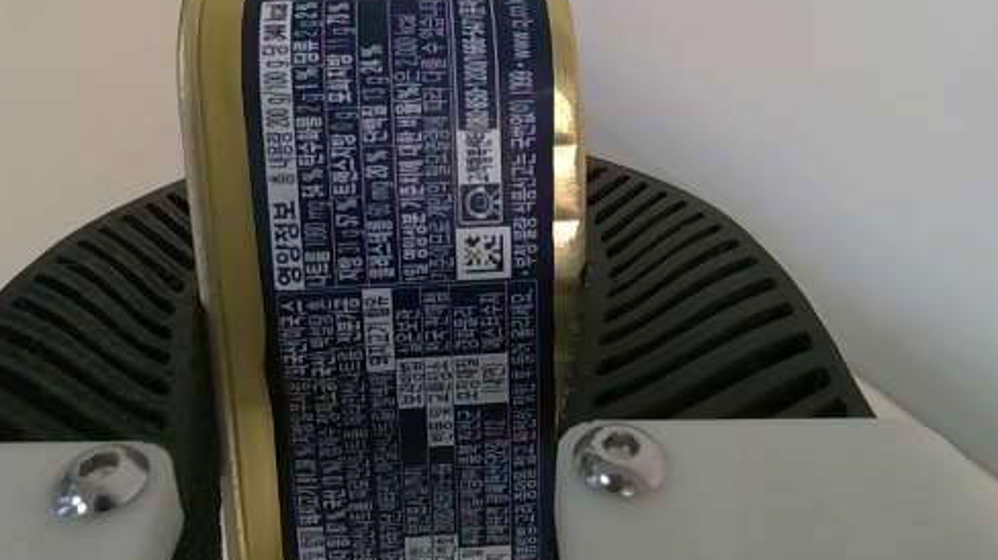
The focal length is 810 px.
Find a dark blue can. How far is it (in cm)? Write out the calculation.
Pixel: (399, 291)
Opposite edges: (208, 297), (580, 262)
Span in the image = √((580 − 208)² + (297 − 262)²) = 374 px
Physical span ≈ 4.2 cm
Depth = focal length × physical span / span in the image = 810 × 4.2 / 374 = 9.1 cm
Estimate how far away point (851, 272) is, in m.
0.395
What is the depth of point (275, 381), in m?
0.092
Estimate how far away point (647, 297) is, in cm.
8.9
